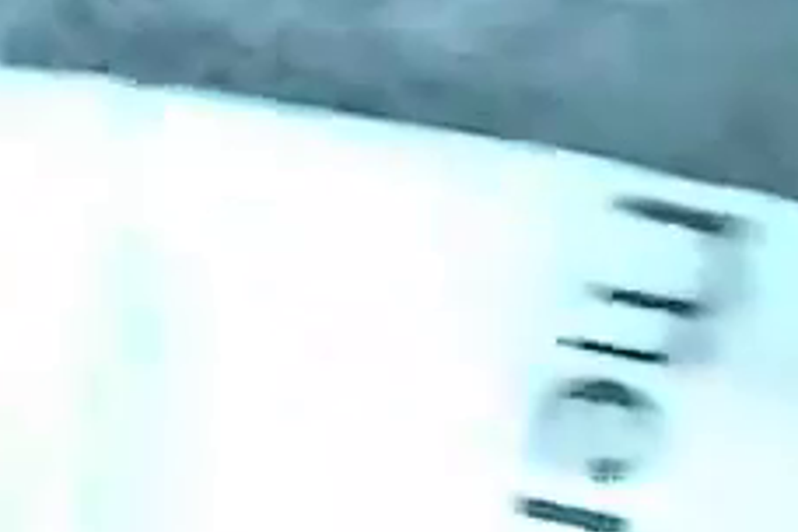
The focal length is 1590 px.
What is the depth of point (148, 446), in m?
0.151
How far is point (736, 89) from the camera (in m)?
0.148
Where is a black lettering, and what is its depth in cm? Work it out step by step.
Position in the image: (610, 407)
Endpoints: (546, 400), (649, 451)
Size in the image = √((649 - 546)² + (451 - 400)²) = 115 px
True size ≈ 1.1 cm
Depth = focal length × true size / size in the image = 1590 × 1.1 / 115 = 15.2 cm
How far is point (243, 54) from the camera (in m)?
0.145
